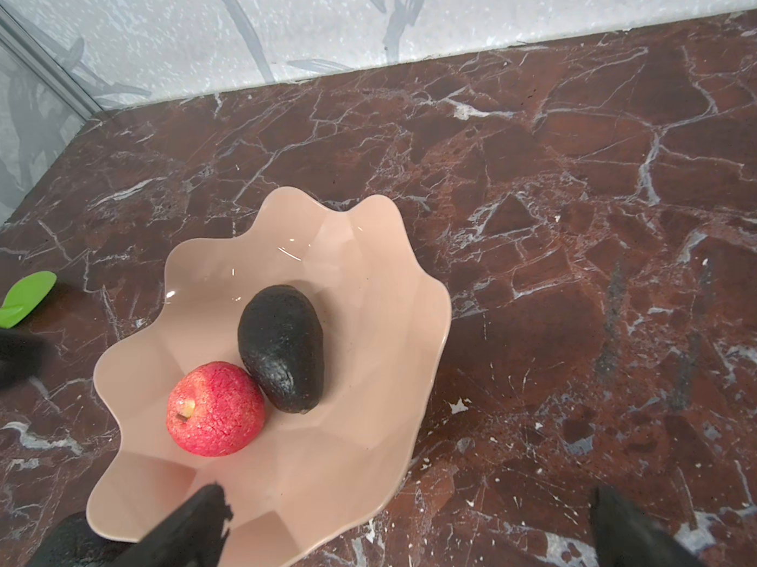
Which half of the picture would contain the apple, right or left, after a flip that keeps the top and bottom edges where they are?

right

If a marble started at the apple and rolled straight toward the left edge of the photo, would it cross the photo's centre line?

no

